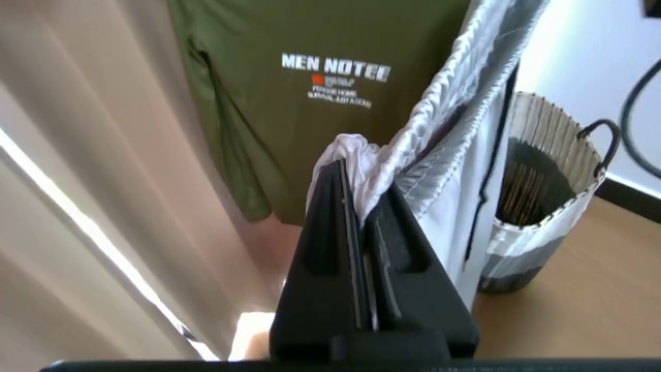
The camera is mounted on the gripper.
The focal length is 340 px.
> How far would I have to move to get from the surface at (130, 27) to the surface at (174, 99) in a straight line (cm)? Answer in JSON.
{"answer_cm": 10.8}
> Which has more distance from the camera: the surface at (646, 107) or the surface at (137, 125)? Answer in JSON.
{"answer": "surface at (646, 107)"}
> Please compare the surface at (138, 342) and the surface at (108, 225) and say which is nearer to the camera. Answer in JSON.
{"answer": "surface at (108, 225)"}
> Please tell me whether the surface at (174, 99) or the surface at (641, 240) is farther from the camera. Answer in JSON.
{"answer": "surface at (641, 240)"}
> Say the depth of the surface at (130, 27). I need it in cm. Answer in JSON.
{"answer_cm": 42.2}
> What's the length of the vector from the surface at (138, 342) to the surface at (646, 107) (cm)? Answer in JSON.
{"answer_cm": 157.5}
